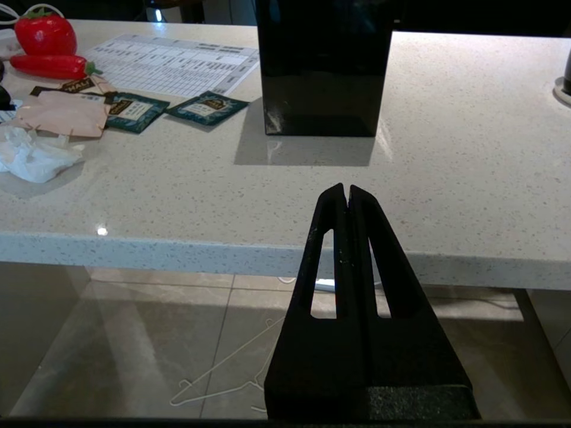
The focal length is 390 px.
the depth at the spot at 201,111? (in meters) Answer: The depth is 0.484 meters.
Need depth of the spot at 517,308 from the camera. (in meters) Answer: It's roughly 1.224 meters from the lens.
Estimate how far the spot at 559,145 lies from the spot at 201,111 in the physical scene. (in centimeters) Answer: It's about 42.5 centimeters.
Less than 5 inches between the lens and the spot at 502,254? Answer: No.
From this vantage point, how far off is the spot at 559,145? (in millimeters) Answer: Maybe 417 millimeters.
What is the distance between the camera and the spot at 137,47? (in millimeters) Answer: The depth is 682 millimeters.
